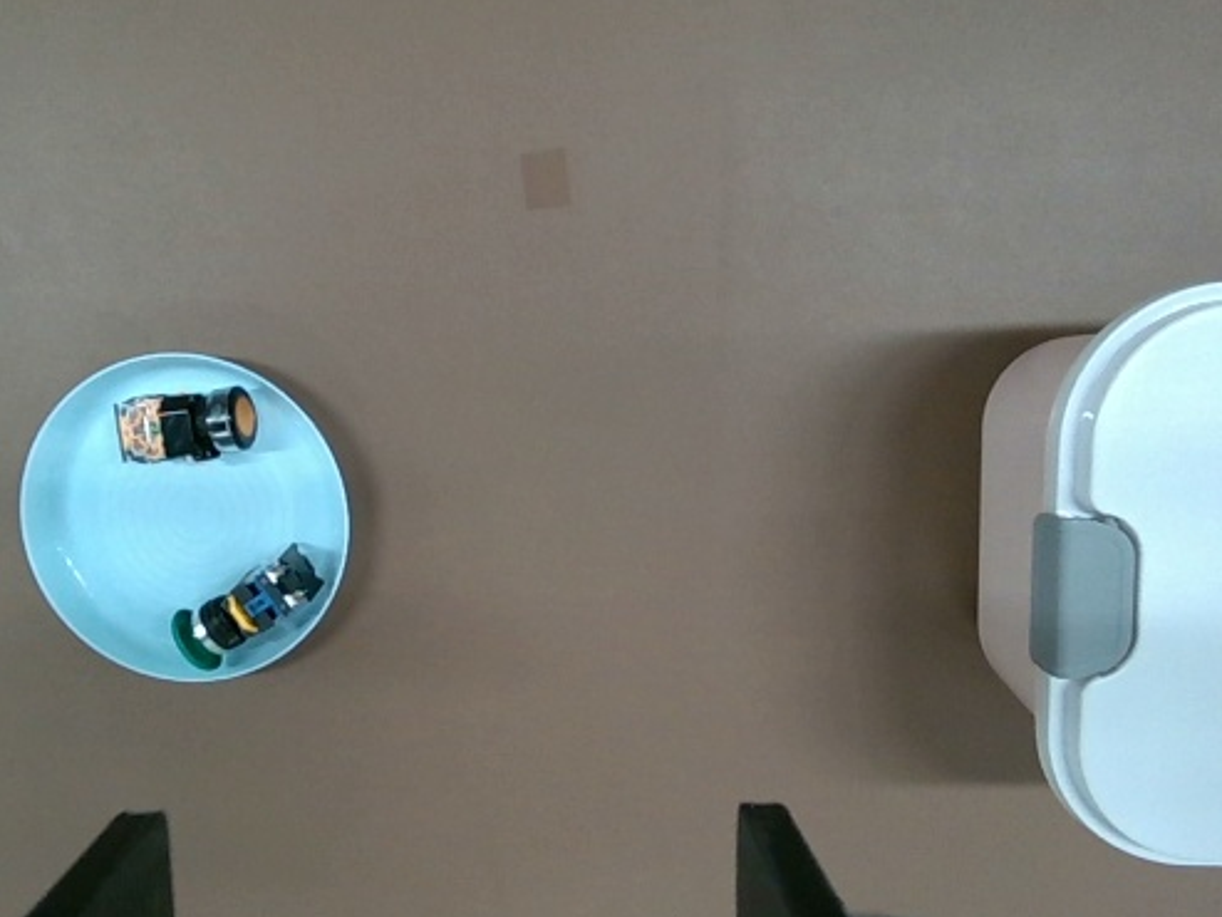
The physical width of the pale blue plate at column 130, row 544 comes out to 0.18m.
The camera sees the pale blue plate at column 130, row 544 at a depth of 0.55m.
